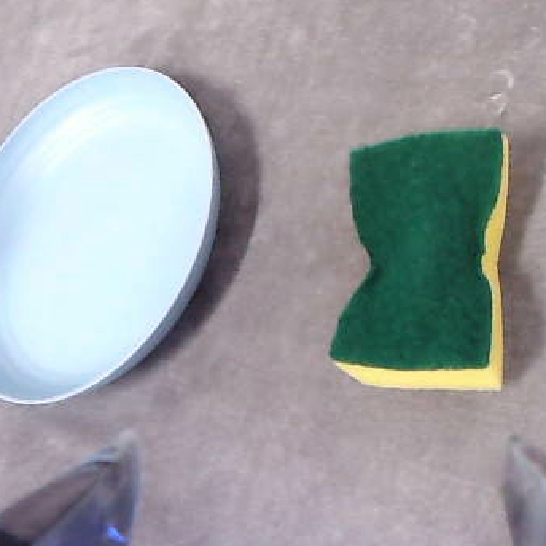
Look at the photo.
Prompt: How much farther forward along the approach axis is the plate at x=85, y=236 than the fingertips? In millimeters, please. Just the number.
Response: 297

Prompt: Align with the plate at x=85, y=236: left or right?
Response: left

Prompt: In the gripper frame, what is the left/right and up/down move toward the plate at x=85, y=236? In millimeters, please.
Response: left: 139 and down: 36

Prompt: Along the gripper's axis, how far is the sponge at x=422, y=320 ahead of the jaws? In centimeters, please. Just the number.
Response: 14.2

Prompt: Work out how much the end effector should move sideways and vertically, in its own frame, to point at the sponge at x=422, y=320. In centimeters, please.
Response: right: 3.9 and down: 2.9

